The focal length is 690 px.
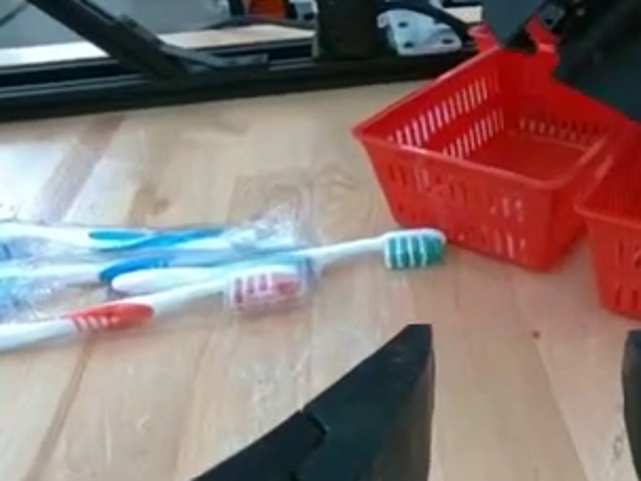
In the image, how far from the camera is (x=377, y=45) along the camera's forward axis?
52.7cm

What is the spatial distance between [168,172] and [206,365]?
185 millimetres

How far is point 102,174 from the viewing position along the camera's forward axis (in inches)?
18.08

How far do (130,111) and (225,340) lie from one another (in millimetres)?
289

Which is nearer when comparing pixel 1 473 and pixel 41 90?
pixel 1 473

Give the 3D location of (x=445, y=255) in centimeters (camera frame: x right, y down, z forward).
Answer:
(6.2, 0.7, 33.4)

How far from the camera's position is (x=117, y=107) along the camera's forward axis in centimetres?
54.6

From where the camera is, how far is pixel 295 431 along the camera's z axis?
7.1 cm

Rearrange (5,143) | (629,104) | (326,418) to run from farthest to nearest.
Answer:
(5,143)
(629,104)
(326,418)

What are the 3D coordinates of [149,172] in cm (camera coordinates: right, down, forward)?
(-10.3, -4.2, 45.4)

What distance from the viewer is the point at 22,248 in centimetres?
36.8

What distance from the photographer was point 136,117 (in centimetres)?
53.3

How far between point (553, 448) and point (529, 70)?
25.2 cm

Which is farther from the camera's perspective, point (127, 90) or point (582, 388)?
point (127, 90)

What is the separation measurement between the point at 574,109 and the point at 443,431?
9.35 inches

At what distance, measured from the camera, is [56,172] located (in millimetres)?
471

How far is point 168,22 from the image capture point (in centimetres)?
308.0

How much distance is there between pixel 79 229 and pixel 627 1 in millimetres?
285

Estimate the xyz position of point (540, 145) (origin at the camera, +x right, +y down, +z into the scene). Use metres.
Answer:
(0.138, -0.060, 0.412)

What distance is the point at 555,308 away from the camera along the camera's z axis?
0.288 metres

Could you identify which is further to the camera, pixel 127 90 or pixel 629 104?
pixel 127 90

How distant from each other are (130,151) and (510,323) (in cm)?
30.0

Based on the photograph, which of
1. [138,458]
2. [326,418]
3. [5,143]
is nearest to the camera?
[326,418]
